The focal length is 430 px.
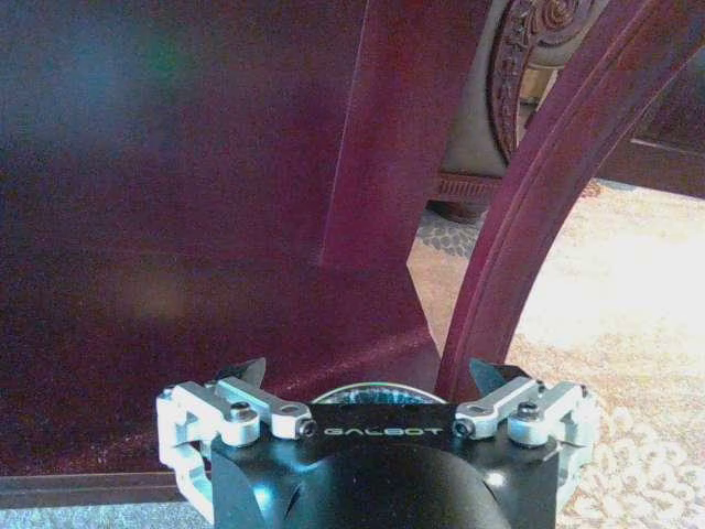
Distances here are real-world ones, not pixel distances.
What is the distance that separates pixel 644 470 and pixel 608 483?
0.085 meters

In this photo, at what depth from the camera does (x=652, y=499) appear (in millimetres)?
689

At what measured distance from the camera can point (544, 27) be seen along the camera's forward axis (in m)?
0.916

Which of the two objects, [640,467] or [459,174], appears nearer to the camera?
[640,467]

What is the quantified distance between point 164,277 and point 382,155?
43.5 cm

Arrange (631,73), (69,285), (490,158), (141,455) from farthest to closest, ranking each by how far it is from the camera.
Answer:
1. (490,158)
2. (69,285)
3. (141,455)
4. (631,73)

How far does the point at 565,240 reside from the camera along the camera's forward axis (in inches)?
50.40

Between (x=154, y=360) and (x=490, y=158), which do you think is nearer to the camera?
(x=154, y=360)

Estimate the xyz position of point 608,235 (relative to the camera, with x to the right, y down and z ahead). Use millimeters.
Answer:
(833, -101, 1366)

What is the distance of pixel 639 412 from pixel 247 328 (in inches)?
29.76

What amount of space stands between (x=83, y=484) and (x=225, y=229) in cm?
44.0

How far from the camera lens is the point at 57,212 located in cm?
71.8

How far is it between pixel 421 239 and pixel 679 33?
85.3 cm

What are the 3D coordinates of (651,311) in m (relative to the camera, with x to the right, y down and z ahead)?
(0.772, 0.113, 1.085)

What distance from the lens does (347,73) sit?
25.76 inches

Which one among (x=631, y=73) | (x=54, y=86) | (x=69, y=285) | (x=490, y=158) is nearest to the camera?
(x=631, y=73)

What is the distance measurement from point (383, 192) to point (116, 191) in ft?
1.501

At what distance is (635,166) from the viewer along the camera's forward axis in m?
1.737

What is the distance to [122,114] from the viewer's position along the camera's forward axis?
0.647 m

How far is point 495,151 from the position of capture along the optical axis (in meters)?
1.093

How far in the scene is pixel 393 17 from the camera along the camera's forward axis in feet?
2.004

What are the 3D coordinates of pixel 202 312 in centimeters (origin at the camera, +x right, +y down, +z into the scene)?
(-24.1, 7.5, 71.0)

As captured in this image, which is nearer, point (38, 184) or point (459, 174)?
point (38, 184)
